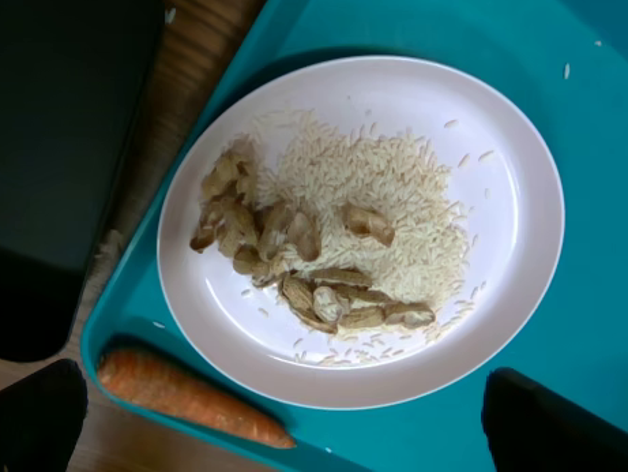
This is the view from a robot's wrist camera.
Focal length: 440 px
teleop check: sideways distance from claw to the plate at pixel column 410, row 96? Maybe 53 millimetres to the right.
Given the gripper's current pointing direction, how far ahead of the fingertips is the plate? About 119 millimetres, forward only.
Determine, in the wrist camera frame, whether the TCP must shift up or down to point straight at the plate. Shift up.
